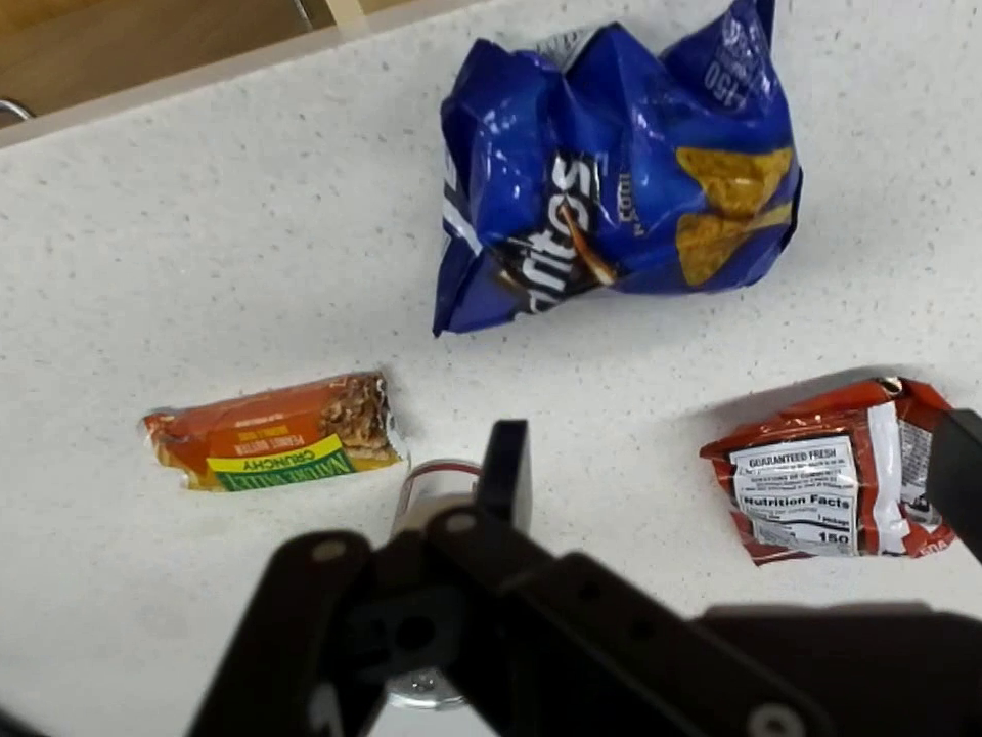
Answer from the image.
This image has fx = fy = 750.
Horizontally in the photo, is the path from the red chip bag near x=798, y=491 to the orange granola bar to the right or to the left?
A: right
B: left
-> B
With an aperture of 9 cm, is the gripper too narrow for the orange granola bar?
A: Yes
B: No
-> B
